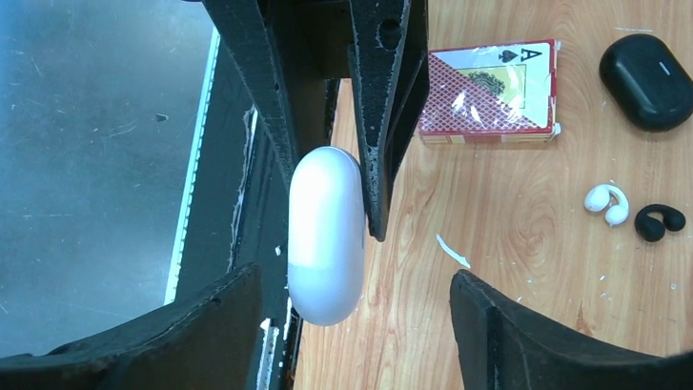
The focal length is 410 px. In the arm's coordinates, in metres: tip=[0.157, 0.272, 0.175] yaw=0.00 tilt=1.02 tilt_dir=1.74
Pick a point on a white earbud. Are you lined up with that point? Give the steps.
White earbud: at (599, 197)
Going straight down, the gripper lands at: (355, 276)
Error right in the image: about 0.117 m
Error up in the image: about 0.050 m
Image right, in the arm's axes = (cos(yaw), sin(yaw)) = (cos(0.00), sin(0.00)) = (1.000, 0.000)
Image up, in the arm's axes = (-sin(yaw), cos(yaw)) = (0.000, 1.000)
Move = error right * image right + error up * image up = 0.117 * (1.000, 0.000) + 0.050 * (0.000, 1.000) = (0.117, 0.050) m
Goal = tip + move = (0.157, 0.272) + (0.117, 0.050) = (0.274, 0.322) m
Distance to move = sqrt(0.117^2 + 0.050^2) = 0.127 m
Lined up (within 0.02 m)? 0.127 >= 0.02, so no
